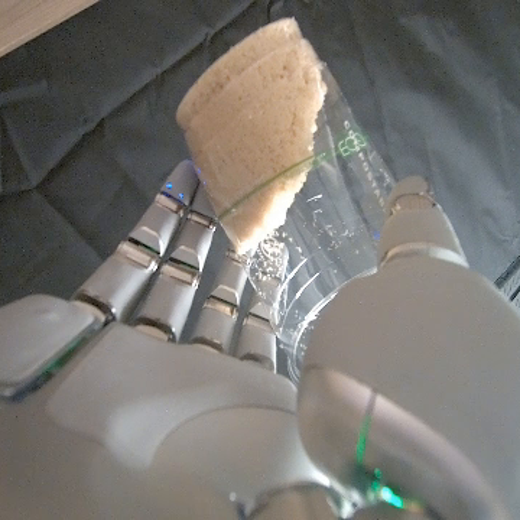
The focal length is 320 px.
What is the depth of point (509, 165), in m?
0.751
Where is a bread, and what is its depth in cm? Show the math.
Location: (249, 130)
Opposite edges: (199, 168), (320, 107)
Span in pixels = √((320 - 199)² + (168 - 107)²) = 136 px
Real span ≈ 4.3 cm
Distance = focal length × real span / span in pixels = 320 × 4.3 / 136 = 10.1 cm
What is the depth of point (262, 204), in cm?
10.4
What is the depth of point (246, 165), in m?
0.103
